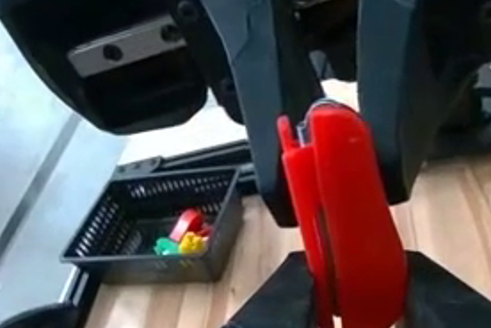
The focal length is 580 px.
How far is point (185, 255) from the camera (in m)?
0.502
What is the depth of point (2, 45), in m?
4.285
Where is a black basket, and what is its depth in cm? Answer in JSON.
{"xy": [143, 204], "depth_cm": 61.0}
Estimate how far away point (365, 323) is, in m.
0.094
